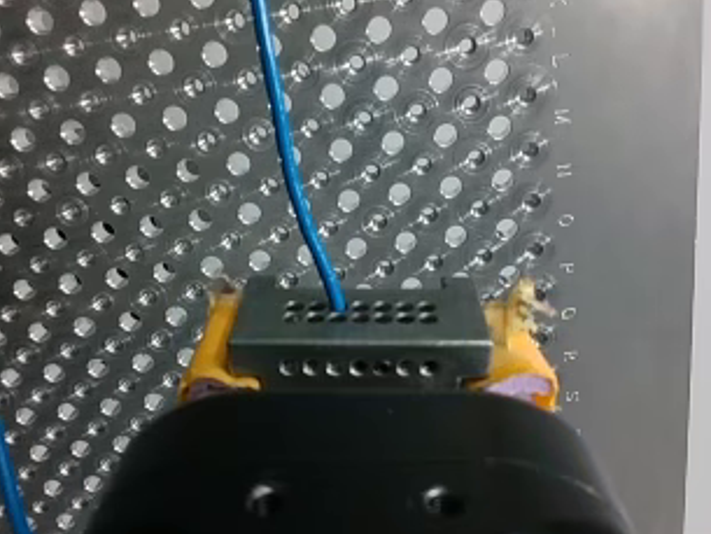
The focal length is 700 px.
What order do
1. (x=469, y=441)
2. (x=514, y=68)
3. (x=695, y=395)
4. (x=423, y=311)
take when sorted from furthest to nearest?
(x=695, y=395), (x=514, y=68), (x=423, y=311), (x=469, y=441)

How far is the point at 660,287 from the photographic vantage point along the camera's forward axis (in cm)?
28.3

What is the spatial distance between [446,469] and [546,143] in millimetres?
210

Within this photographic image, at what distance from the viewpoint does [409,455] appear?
0.252 feet

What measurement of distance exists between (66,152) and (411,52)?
13.8 cm

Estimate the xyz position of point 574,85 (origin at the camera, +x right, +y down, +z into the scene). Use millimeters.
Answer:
(80, -66, 255)

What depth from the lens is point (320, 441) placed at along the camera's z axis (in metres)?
0.079

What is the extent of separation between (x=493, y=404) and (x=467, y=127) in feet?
0.630

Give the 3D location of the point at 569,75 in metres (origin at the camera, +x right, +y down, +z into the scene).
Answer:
(0.078, -0.069, 0.254)

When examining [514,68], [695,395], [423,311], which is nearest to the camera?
[423,311]

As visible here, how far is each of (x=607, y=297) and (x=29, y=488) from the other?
280 mm

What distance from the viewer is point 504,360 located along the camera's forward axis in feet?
0.391

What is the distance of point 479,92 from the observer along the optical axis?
0.258 metres

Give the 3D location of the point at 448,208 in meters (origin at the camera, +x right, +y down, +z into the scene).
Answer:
(0.037, -0.023, 0.274)

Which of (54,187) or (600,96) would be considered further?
(54,187)

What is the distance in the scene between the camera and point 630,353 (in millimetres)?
294

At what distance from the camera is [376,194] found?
0.274 meters

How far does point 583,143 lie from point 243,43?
0.131 m

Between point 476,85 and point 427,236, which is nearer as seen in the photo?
point 476,85

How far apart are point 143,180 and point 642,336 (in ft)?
0.700

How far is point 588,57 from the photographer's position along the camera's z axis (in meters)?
0.252

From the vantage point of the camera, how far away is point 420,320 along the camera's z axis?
0.401 feet

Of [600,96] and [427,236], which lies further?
[427,236]
